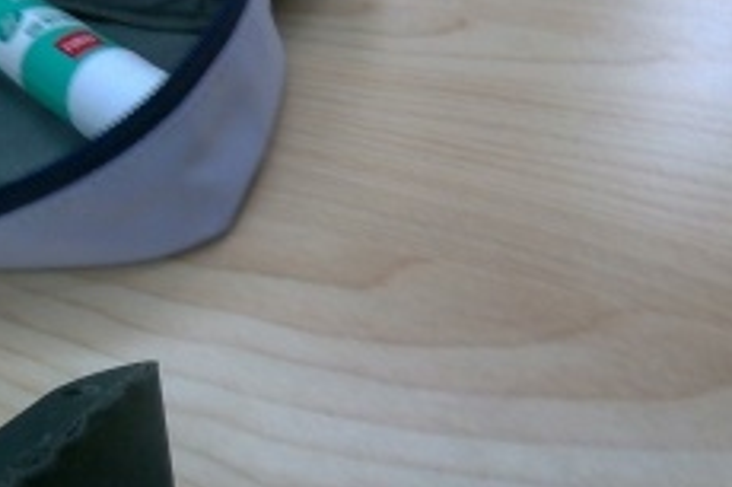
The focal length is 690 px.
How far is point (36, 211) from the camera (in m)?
0.154
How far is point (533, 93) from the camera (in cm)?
20.7
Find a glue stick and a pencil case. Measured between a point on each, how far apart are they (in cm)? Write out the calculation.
Glue stick: pixel (87, 77), depth ≈ 17.2 cm
Pencil case: pixel (125, 195), depth ≈ 16.0 cm
Offset across the image ≈ 3.6 cm
Depth offset = 17.2 - 16.0 = 1.2 cm
Straight-line distance = √(offset across the image² + depth offset²) = √(3.6² + 1.2²) = 3.8 cm
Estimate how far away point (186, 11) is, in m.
0.214
